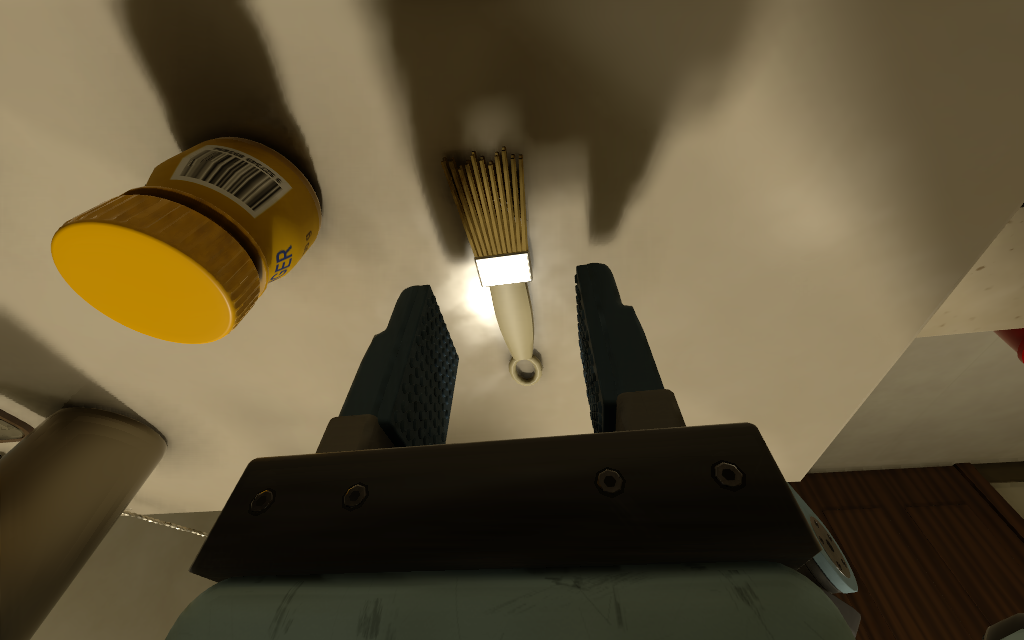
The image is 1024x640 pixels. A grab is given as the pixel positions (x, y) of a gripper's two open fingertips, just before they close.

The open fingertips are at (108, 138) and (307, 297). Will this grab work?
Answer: Yes

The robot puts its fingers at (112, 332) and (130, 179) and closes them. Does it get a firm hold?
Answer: No

